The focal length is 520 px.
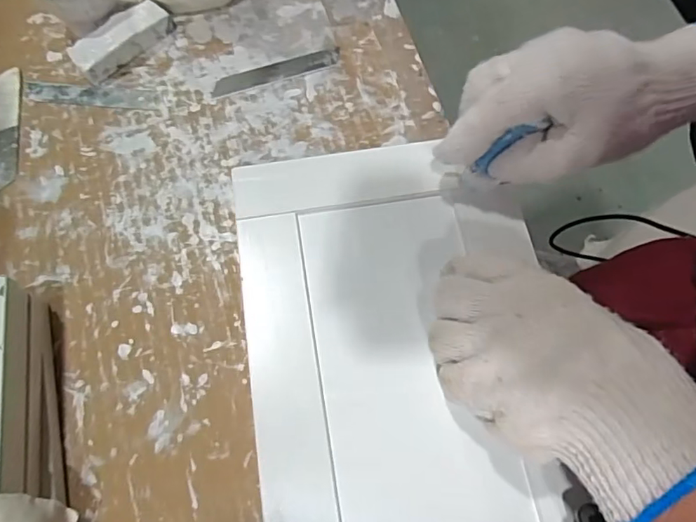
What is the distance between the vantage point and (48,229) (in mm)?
337

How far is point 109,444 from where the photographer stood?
288 millimetres

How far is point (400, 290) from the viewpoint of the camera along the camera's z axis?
1.032ft

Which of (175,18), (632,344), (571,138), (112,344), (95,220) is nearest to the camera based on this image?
(632,344)

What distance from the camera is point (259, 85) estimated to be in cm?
38.1

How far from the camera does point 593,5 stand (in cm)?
146.6

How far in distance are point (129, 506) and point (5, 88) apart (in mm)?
309

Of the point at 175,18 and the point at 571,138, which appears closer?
the point at 571,138

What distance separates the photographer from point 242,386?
30.1cm

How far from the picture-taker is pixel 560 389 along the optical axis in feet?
0.71

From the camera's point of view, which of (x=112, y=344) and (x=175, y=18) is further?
(x=175, y=18)

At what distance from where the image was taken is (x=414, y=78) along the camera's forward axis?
1.285ft

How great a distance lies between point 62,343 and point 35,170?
129mm

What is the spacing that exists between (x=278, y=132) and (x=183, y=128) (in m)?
0.07

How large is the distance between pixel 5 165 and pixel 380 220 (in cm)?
26.4

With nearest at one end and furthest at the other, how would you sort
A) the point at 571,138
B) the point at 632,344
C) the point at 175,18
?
the point at 632,344, the point at 571,138, the point at 175,18

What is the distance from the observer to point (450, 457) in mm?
286

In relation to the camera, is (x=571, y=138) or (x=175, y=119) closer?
(x=571, y=138)

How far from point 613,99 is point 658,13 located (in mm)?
1465

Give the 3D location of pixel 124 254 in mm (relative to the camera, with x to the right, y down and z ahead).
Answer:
(-144, -4, 332)

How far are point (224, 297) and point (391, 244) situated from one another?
0.360ft

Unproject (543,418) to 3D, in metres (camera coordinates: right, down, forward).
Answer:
(0.082, 0.066, 0.222)

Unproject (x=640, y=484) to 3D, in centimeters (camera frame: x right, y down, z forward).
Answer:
(10.9, 8.3, 19.8)
